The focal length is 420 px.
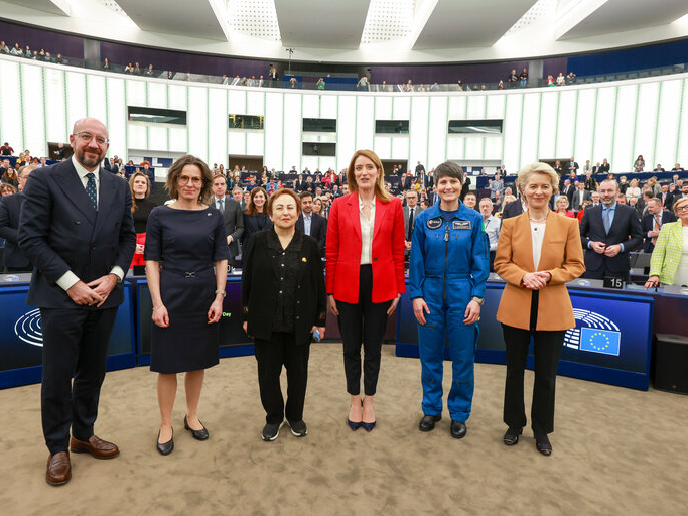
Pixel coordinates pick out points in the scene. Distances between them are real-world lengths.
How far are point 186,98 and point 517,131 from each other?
16663mm

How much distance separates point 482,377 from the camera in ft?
12.0

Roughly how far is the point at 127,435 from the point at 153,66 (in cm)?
2414

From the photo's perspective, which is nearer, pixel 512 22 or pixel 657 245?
pixel 657 245

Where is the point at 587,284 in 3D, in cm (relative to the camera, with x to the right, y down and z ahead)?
(215, 24, 371)

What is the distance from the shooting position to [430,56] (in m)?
22.7

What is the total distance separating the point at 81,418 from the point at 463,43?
23688mm

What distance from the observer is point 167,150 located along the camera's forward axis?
69.8ft

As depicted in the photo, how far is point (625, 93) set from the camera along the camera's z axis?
18.7m

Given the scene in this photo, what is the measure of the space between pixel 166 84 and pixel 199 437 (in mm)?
22026

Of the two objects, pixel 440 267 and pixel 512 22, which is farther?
pixel 512 22

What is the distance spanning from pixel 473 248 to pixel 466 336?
0.54 metres

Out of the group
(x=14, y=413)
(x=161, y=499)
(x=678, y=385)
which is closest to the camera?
(x=161, y=499)

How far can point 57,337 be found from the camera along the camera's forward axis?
2.00 meters

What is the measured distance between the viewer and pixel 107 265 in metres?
2.11

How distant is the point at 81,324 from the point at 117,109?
21.6 m

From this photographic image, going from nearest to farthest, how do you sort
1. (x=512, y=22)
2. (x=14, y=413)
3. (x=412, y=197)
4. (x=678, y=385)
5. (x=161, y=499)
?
(x=161, y=499), (x=14, y=413), (x=678, y=385), (x=412, y=197), (x=512, y=22)

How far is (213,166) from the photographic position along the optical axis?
21.0 metres

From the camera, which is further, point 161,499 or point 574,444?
point 574,444

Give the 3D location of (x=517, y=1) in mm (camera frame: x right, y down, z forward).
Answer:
(6846, -10130, 16601)

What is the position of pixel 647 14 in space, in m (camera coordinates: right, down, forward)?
(12.44, -9.98, 17.24)

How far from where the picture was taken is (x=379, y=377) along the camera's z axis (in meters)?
3.63

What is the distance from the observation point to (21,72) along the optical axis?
17.7 m
